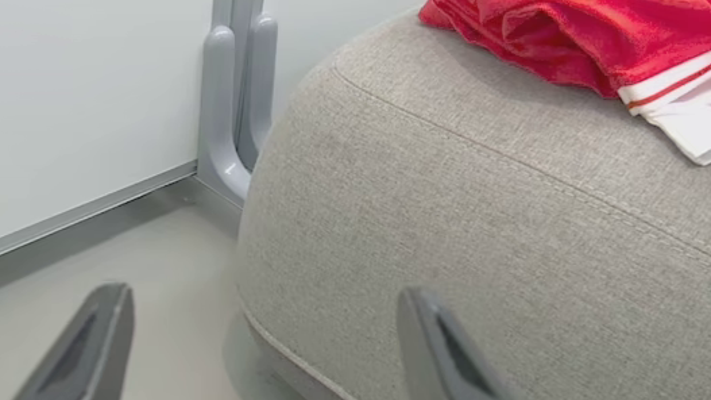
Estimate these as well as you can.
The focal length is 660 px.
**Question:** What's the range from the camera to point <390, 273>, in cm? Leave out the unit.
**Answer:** 42.0

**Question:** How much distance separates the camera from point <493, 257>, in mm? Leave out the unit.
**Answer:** 385

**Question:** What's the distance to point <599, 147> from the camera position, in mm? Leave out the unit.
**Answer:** 391

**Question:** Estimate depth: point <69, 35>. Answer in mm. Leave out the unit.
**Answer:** 560

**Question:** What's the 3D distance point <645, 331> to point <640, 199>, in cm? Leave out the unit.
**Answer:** 6.9

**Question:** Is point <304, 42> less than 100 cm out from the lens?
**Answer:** Yes

